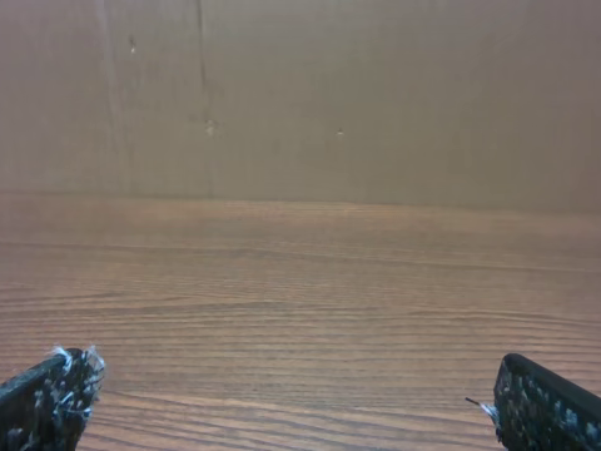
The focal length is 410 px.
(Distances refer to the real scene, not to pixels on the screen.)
line length pixel (x=257, y=380) to pixel (x=368, y=82)	16 in
pixel (x=257, y=380)-pixel (x=63, y=202) closer to camera	pixel (x=257, y=380)
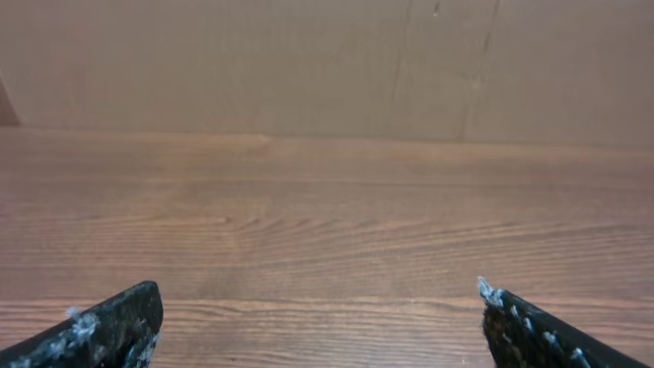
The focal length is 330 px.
line length pixel (x=97, y=162) to pixel (x=161, y=178)	5 in
